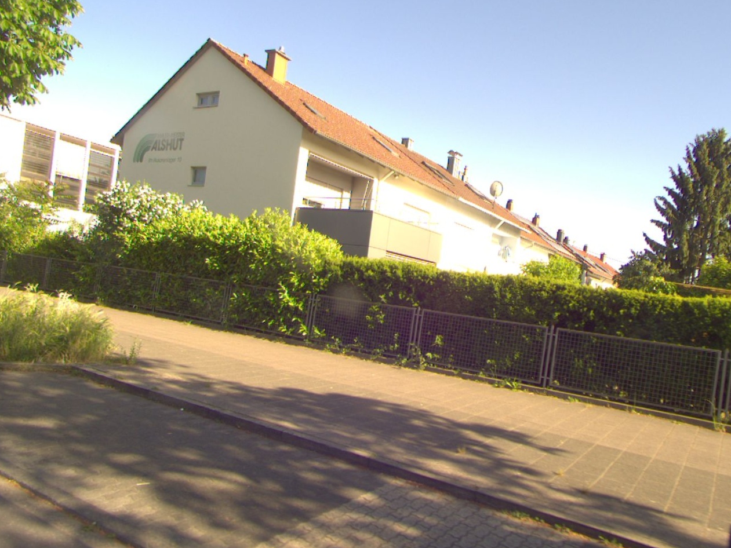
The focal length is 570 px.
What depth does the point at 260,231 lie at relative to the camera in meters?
13.0

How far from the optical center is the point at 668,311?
821 cm

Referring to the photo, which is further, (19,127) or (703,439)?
(19,127)

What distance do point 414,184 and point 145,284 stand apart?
12412mm

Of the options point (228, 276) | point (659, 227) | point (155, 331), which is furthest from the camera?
point (659, 227)

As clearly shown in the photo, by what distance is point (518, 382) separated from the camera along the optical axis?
942 centimetres

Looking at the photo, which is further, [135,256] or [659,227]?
[659,227]

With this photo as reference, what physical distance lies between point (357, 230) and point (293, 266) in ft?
16.0

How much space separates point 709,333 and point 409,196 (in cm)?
1641

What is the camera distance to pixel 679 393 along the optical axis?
8014mm

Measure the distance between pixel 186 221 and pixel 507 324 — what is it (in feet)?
29.2

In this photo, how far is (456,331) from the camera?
10.2 meters

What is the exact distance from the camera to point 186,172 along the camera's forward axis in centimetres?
2203

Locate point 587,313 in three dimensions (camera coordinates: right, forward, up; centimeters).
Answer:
(354, 884, -60)

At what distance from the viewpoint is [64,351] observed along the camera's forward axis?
7.77 m

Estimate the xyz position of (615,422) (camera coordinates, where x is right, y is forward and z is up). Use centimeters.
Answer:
(341, 743, -193)

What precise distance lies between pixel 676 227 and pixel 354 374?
43.5 metres

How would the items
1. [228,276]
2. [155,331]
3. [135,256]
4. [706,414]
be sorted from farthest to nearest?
[135,256]
[228,276]
[155,331]
[706,414]

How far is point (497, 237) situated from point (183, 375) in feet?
92.9

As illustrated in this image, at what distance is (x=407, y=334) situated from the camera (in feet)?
35.9

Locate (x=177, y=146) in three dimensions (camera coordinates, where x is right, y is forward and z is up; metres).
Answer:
(-7.04, 22.58, 4.58)

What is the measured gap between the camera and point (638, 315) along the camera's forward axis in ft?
27.7
